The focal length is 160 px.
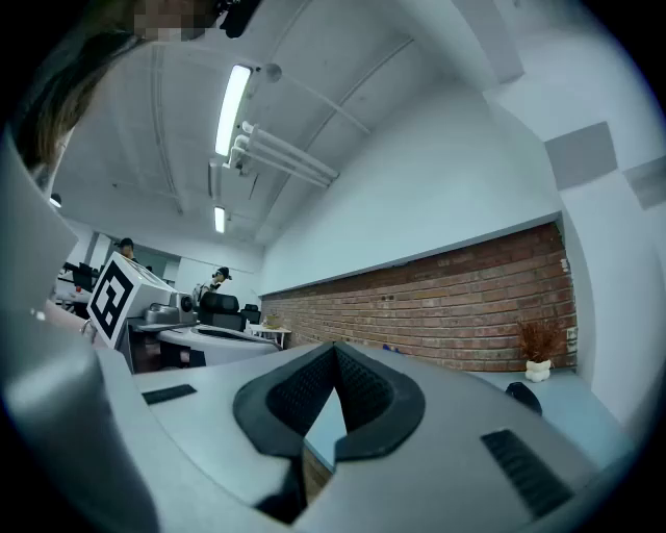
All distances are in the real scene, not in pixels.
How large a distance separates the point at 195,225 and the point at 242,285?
7.601 ft

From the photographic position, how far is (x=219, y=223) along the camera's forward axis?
332.6 cm

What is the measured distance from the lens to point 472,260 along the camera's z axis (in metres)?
0.703

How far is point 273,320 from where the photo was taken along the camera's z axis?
8.533 ft

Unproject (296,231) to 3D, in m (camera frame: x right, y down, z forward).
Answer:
(-0.708, -0.613, 2.786)

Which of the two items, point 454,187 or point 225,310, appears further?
point 225,310

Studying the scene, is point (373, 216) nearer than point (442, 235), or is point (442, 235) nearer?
point (442, 235)

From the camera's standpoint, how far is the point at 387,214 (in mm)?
1131

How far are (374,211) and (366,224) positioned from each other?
12.2cm

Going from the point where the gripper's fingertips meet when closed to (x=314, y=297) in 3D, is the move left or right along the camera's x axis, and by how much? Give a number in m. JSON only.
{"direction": "left", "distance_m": 0.249}

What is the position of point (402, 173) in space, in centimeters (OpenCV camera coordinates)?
(53.5, -72.9, 108.5)

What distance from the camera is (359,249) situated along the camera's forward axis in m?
1.304

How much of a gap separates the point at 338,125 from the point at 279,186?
5.242 ft

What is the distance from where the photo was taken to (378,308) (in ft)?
3.825

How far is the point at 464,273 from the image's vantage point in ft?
2.396

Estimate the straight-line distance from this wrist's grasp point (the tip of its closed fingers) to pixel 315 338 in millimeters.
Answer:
1850

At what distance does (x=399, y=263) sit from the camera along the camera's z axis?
106.1cm

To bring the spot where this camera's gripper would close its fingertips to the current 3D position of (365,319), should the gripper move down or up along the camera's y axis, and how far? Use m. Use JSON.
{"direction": "down", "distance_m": 0.391}

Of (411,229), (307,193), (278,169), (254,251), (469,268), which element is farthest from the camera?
(254,251)

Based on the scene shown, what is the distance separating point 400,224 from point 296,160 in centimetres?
171.9

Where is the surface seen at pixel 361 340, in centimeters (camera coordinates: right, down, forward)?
(22.2, 62.8, 121.4)

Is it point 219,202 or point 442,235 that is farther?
point 219,202

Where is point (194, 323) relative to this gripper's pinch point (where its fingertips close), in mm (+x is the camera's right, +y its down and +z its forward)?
(-152, 13, 29)

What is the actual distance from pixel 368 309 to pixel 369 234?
0.612 m

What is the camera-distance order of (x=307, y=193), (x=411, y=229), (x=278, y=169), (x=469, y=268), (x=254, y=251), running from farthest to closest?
1. (x=254, y=251)
2. (x=307, y=193)
3. (x=278, y=169)
4. (x=411, y=229)
5. (x=469, y=268)

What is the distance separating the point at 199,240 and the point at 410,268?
5125mm

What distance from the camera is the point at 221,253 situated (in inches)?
154.02
